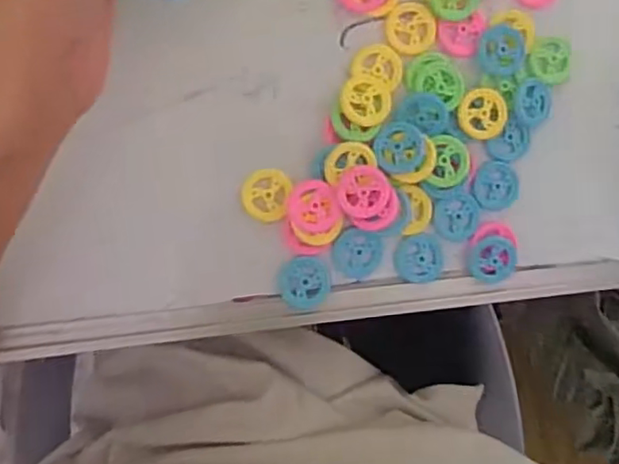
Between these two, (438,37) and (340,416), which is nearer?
(438,37)

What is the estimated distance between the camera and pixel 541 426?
936mm

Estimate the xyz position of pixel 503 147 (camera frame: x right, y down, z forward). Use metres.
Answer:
(0.118, -0.051, 0.359)

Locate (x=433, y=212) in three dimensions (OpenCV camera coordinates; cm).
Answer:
(7.5, -1.2, 35.8)

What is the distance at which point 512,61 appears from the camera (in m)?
0.346

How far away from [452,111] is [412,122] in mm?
27

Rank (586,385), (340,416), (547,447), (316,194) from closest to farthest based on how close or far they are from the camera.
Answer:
(316,194) → (340,416) → (586,385) → (547,447)

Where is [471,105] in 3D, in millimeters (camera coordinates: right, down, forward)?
(97, -76, 351)

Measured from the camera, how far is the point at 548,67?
35.6 centimetres

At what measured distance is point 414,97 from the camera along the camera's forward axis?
33.8 centimetres

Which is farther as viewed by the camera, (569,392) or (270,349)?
(569,392)

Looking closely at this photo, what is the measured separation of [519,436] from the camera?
0.517 meters

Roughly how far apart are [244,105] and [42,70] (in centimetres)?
13.8

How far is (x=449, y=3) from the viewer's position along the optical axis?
33.6cm

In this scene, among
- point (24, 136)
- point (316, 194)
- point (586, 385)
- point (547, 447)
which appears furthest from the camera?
point (547, 447)

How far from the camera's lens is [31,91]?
0.725 feet

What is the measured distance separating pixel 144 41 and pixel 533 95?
0.228 meters

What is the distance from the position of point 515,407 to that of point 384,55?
0.339 m

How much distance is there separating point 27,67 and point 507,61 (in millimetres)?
258

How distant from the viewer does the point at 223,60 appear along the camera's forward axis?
336mm

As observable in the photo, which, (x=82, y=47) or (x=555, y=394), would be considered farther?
(x=555, y=394)

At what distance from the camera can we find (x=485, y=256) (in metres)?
0.365

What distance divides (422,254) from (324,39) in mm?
139
